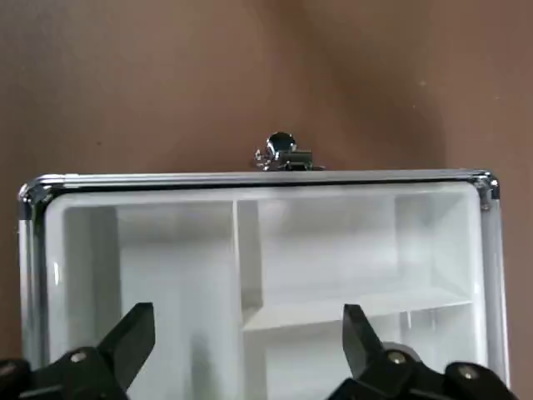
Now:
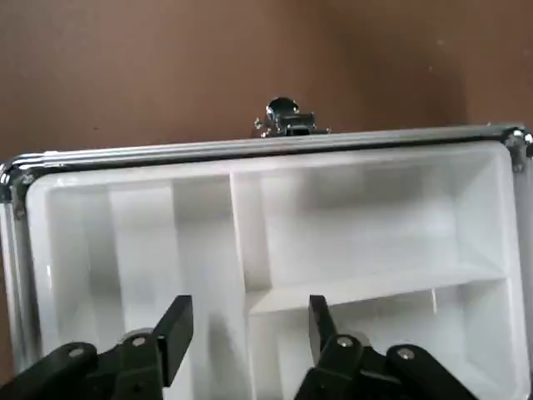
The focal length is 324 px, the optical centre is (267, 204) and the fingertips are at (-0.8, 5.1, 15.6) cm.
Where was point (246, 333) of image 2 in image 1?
[238, 348]
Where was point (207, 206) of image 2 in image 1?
[208, 228]
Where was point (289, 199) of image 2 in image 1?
[284, 225]
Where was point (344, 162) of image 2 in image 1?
[335, 195]
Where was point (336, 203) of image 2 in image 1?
[325, 231]
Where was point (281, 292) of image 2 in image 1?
[272, 309]
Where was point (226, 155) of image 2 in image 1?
[230, 184]
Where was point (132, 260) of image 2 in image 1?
[134, 271]
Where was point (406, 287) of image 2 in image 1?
[383, 310]
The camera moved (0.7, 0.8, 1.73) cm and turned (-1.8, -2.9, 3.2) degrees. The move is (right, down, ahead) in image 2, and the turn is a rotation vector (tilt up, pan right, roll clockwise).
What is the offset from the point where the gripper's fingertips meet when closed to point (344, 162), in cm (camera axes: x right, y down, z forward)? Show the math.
In image 1: (335, 195)
Lens distortion: small
Corrected for the turn = (335, 195) rotated by (1.8, 2.9, -3.2) degrees = (352, 180)
Parallax in y = 180 - 162 = 18 px
Pixels from centre = 180 - 204 = -24 px
Depth = (focal length × move down - pixels from centre × move ahead) / parallax = (324 × 0.8 - (-24) × 1.73) / 18 = (259.2 - (-41.52)) / 18 = 300.72 / 18 = 16.7 cm
Right of the camera = (x - centre x) × depth / focal length = (344 - 267) × 16.7 / 324 = 4.0 cm
Down from the camera = (y - centre y) × depth / focal length = (162 - 204) × 16.7 / 324 = -2.2 cm
Offset = (right, down, depth) - fingertips = (4.0, -2.2, 16.7) - (-0.8, 5.1, 15.6) = (4.8, -7.3, 1.1) cm
Would closing now pinch that exact spot? no
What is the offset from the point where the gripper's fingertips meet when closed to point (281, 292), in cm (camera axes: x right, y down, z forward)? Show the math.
In image 1: (272, 309)
Lens distortion: small, but there's too little parallax to triangulate reliably
Estimated depth ≈ 18.5 cm
Right of the camera = (x - centre x) × depth / focal length = (281 - 267) × 18.5 / 324 = 0.8 cm
Down from the camera = (y - centre y) × depth / focal length = (292 - 204) × 18.5 / 324 = 5.0 cm
Offset = (right, down, depth) - fingertips = (0.8, 5.0, 18.5) - (-0.8, 5.1, 15.6) = (1.6, -0.1, 2.9) cm
Would closing now pinch that exact spot? no
